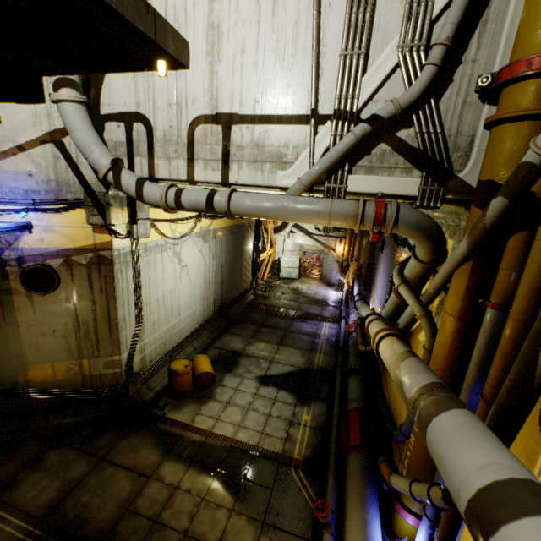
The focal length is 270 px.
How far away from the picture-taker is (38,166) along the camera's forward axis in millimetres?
6375

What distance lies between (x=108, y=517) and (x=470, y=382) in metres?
7.82

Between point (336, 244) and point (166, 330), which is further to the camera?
point (336, 244)

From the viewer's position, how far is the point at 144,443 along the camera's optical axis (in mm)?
7730

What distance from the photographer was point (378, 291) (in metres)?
14.9

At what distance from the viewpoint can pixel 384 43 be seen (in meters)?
4.56

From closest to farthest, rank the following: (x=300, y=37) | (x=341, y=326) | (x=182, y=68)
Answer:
(x=182, y=68)
(x=300, y=37)
(x=341, y=326)

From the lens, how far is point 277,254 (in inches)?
982

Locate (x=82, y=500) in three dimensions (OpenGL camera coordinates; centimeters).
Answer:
(-434, -529, -624)

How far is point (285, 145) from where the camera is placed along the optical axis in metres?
5.39

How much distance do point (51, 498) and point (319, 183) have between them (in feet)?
30.2

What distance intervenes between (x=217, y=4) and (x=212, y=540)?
423 inches

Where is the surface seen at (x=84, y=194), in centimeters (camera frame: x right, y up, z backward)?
(-450, 183, -653)

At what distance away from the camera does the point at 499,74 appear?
3816mm

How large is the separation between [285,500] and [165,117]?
9.33m

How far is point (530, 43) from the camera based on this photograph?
3.51m

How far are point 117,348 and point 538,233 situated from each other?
962cm

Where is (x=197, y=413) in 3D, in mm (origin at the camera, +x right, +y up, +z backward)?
(-2403, -4709, -8891)

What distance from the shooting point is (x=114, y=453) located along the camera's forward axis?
7.37 metres

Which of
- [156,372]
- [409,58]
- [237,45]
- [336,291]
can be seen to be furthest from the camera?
[336,291]

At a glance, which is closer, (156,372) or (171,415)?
(171,415)

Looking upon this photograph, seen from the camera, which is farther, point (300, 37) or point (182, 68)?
point (300, 37)

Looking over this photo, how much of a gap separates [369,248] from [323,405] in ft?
46.8
